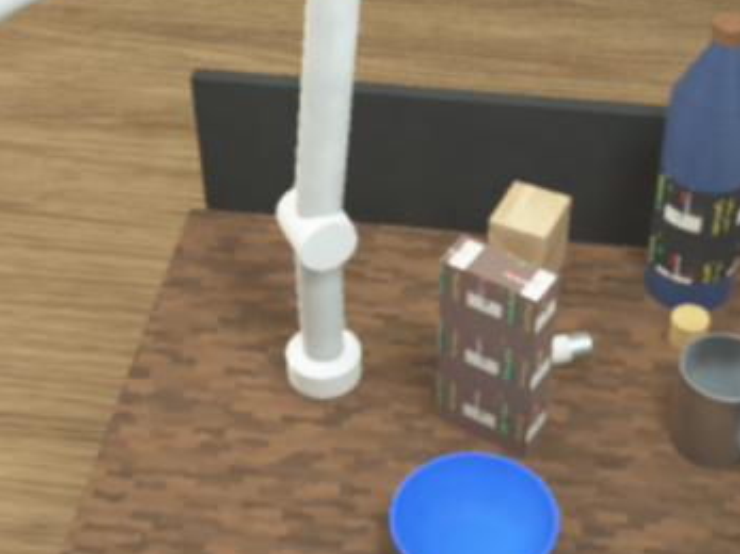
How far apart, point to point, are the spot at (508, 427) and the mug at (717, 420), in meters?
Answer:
~0.18 metres
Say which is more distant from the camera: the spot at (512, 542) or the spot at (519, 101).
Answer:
the spot at (519, 101)
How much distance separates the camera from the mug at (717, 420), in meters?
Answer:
~1.28 metres
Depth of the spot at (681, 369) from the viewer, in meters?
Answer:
~1.29 metres
